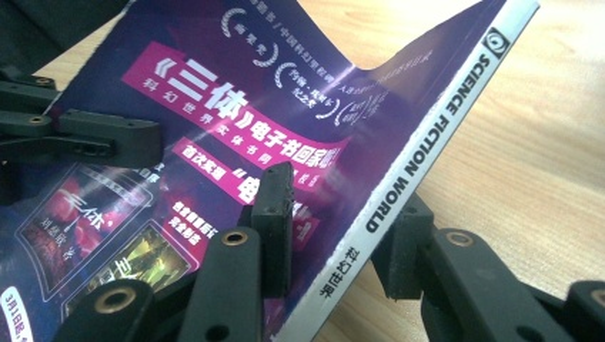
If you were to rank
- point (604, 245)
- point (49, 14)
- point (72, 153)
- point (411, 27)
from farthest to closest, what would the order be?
point (49, 14) > point (411, 27) > point (72, 153) > point (604, 245)

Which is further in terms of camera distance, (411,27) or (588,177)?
(411,27)

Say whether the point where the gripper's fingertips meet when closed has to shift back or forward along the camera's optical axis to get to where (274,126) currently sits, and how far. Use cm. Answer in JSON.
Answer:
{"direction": "forward", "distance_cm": 5.0}

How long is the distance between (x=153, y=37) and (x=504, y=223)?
0.173 metres

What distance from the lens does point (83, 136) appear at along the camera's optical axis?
140 millimetres

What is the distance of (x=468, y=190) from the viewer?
5.40 inches

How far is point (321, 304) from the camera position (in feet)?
0.206

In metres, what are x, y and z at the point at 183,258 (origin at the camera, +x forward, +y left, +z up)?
(0.135, 0.052, -0.039)

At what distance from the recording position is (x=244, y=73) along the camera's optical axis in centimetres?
16.0

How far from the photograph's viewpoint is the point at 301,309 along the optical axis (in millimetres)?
62

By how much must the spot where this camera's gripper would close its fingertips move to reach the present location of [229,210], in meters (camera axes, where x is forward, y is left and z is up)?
(0.032, 0.043, -0.012)

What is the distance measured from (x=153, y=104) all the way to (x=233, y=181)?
0.055 m

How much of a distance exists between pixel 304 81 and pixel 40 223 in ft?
0.510

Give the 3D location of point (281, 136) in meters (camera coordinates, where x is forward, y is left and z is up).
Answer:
(0.159, 0.010, 0.018)

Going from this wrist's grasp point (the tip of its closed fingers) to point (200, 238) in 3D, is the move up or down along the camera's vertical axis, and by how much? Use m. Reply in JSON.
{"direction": "down", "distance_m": 0.024}

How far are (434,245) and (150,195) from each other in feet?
0.448

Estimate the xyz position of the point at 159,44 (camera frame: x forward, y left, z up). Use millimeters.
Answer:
(144, 67, 59)

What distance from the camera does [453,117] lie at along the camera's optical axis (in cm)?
7.1

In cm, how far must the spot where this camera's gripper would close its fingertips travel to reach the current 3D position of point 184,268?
6.9

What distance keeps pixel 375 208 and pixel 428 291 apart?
0.080 feet

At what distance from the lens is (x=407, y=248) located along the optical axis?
73 millimetres

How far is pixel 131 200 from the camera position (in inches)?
6.14

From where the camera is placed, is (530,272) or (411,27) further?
(411,27)

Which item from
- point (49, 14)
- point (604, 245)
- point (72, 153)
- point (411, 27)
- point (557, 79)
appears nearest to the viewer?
point (604, 245)

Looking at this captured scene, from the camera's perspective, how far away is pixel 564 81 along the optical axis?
15.7 centimetres

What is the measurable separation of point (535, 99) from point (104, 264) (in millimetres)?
226

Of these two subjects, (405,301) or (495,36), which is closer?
(495,36)
